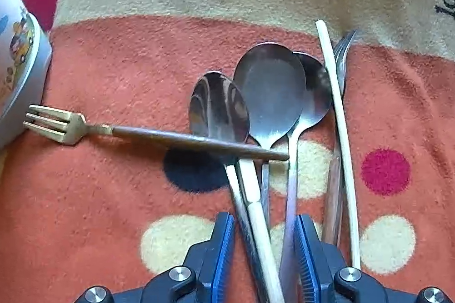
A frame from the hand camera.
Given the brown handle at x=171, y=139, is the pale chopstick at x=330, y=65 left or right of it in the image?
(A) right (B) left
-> (A)
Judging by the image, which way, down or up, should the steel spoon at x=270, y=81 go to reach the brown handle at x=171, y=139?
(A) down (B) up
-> (A)
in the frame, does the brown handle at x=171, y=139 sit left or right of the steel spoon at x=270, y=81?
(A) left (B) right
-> (A)
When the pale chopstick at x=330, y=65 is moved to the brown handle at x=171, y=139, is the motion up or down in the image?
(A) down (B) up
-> (A)
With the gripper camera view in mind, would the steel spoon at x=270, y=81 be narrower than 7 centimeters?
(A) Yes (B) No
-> (A)
